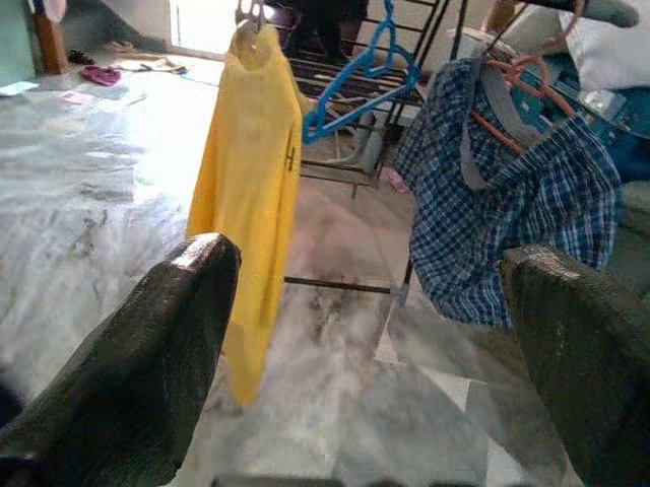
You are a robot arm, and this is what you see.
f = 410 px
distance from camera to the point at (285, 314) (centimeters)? 107.8 cm.
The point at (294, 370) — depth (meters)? 0.949 m.
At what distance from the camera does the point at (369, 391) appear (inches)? 37.1 in.
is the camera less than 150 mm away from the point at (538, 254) Yes.
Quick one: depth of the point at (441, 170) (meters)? 0.652 m.
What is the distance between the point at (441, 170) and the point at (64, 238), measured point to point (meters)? 1.048 m.
